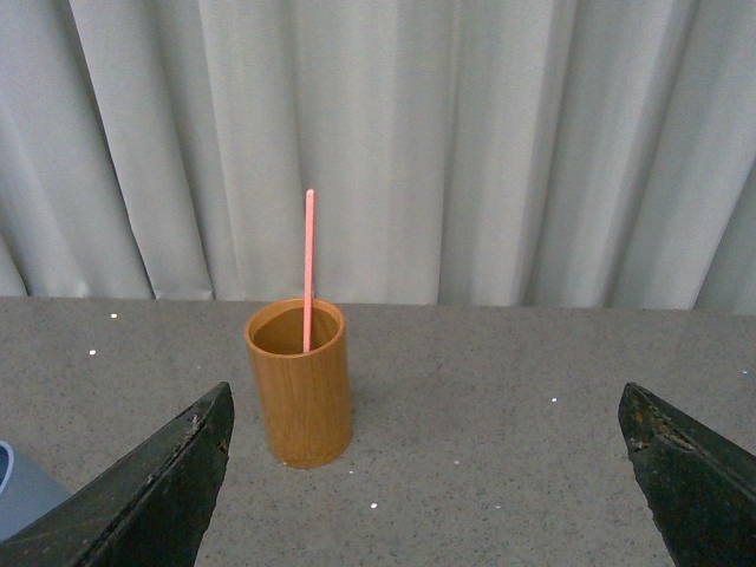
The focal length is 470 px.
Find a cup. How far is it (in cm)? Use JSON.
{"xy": [302, 386], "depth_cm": 36.5}
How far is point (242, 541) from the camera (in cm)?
36.3
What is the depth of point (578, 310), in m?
0.642
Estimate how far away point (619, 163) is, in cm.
55.5
